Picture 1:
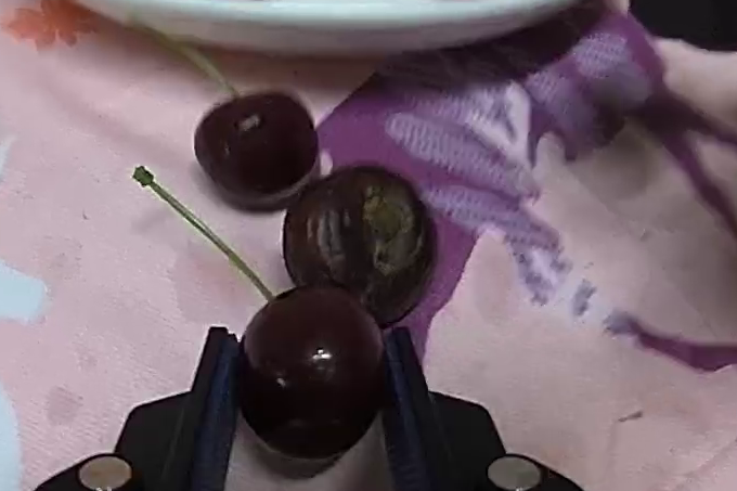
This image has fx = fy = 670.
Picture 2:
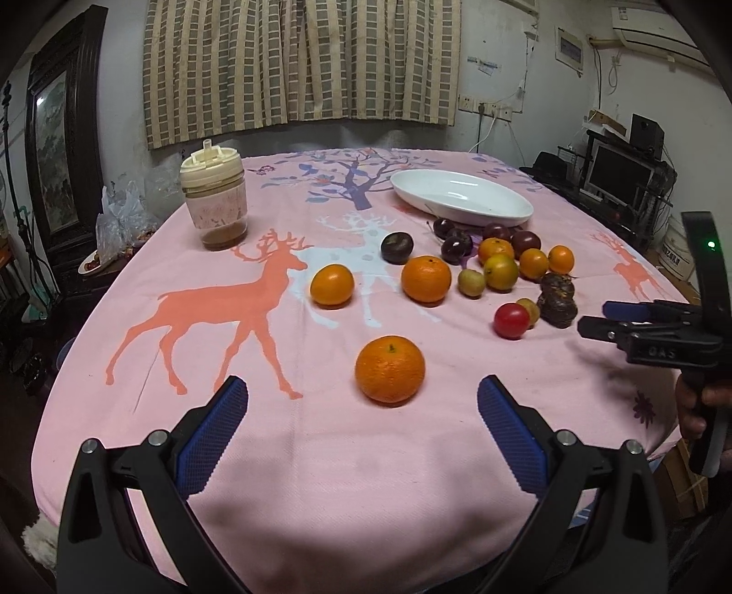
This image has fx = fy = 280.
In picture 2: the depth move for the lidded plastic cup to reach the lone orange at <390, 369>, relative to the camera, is closer
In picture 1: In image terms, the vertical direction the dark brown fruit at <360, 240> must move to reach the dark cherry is down.
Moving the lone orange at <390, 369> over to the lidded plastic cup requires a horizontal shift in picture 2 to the left.
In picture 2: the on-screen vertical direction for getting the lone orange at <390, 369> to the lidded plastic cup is up
